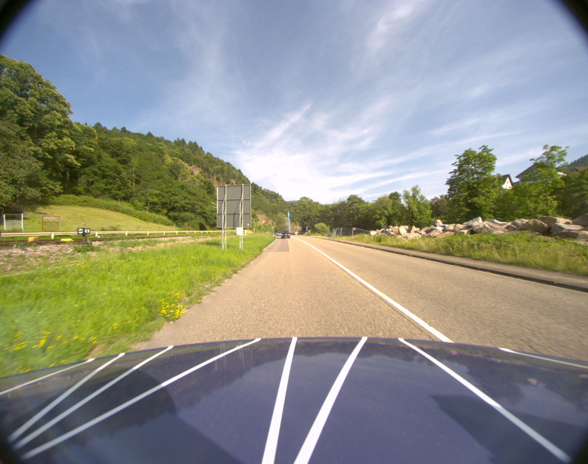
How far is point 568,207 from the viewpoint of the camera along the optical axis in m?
46.1

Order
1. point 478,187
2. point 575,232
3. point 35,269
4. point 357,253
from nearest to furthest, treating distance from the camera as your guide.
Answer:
point 35,269
point 575,232
point 357,253
point 478,187

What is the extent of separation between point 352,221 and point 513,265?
183 feet

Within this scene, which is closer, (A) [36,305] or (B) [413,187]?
(A) [36,305]

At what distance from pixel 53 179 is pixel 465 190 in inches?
3157

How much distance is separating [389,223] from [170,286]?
4964 cm

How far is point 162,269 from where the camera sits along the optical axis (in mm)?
7102

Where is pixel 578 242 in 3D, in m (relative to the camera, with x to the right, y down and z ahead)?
(11.50, 0.32, 8.39)

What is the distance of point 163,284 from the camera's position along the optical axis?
548 centimetres

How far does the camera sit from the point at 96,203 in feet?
154

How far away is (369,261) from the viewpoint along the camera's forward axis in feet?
36.1

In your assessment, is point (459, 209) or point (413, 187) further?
point (413, 187)

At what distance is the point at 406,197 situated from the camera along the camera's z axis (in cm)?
4625

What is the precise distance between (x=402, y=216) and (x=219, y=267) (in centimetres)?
4786

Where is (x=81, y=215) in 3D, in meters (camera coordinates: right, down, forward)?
(-39.14, -3.42, 37.85)

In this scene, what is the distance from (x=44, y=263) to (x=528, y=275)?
16.2 m

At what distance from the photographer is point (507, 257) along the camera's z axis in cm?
789

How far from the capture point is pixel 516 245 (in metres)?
8.37

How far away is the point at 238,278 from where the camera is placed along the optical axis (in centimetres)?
771

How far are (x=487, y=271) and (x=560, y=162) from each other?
29.6m

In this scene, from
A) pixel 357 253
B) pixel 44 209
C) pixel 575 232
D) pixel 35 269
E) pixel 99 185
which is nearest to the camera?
pixel 35 269

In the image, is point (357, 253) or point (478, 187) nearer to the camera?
point (357, 253)

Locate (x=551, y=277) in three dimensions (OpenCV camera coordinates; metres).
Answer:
(7.53, 1.26, 6.06)
